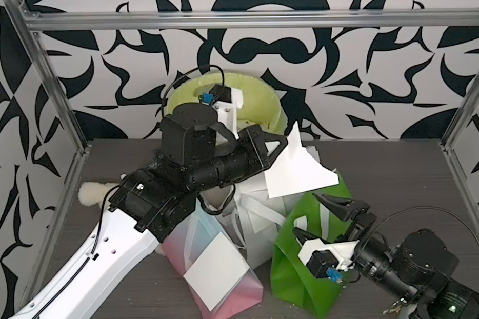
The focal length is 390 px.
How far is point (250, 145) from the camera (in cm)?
55.7
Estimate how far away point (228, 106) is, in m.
0.594
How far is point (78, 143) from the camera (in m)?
1.258
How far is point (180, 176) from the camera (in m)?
0.489
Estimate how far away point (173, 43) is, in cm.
102.6
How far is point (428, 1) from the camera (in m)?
0.953
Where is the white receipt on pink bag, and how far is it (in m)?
(216, 272), 0.783 m
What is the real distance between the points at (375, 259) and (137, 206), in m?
0.342
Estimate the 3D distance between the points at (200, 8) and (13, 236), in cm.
72.4
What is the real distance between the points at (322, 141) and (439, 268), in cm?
84.5
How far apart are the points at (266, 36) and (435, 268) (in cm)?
75.6
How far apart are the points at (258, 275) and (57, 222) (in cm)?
63.7
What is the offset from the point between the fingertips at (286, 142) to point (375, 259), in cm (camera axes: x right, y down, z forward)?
12.1, 17.8, -8.0
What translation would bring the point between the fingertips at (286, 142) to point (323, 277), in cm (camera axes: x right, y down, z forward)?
3.7, 19.4, -12.3
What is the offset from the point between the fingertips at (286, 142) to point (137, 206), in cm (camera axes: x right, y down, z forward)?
-19.6, 9.5, -18.0
